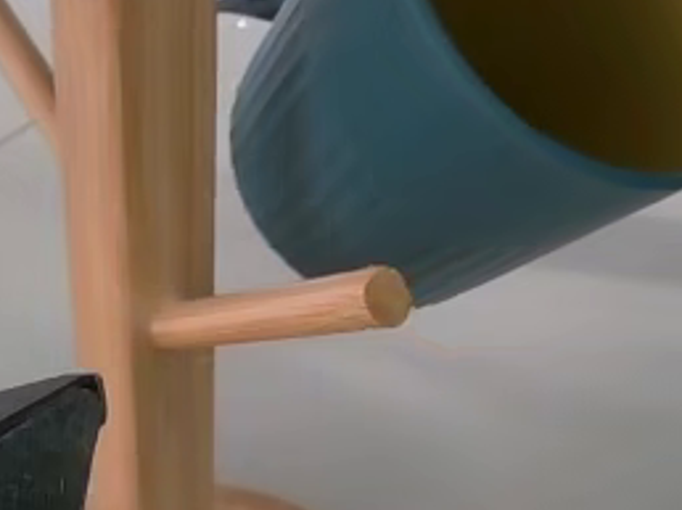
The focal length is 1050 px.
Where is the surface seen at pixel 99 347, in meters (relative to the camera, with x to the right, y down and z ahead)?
(-0.045, 0.017, 0.196)

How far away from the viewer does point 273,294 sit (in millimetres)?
163

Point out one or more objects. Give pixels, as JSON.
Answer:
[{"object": "mug", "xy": [508, 9]}]

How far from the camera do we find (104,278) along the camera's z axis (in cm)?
18.7

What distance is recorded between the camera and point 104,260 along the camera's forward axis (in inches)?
7.31

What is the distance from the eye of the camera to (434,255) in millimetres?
205

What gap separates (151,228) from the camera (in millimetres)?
184

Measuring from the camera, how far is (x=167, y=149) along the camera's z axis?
17.9cm

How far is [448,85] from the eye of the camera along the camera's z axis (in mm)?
166

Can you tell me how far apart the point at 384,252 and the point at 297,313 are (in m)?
0.056

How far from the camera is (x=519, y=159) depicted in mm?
170

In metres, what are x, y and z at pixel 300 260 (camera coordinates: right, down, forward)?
(-0.009, 0.001, 0.231)
